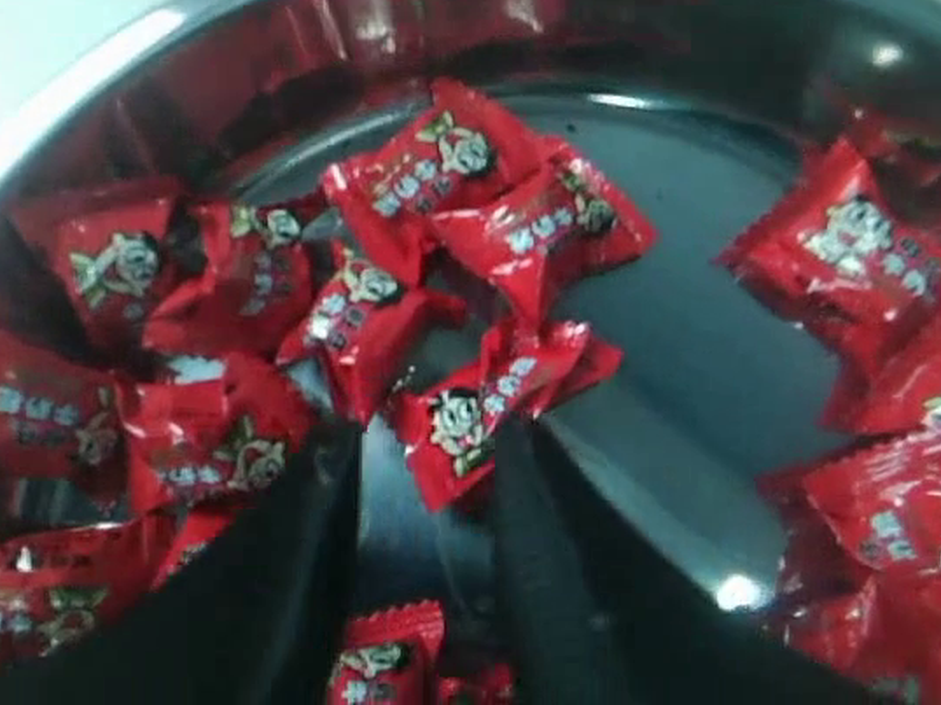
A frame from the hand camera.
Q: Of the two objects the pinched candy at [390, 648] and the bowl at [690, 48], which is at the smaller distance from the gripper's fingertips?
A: pinched candy
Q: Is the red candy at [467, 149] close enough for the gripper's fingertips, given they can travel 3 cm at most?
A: Nope.
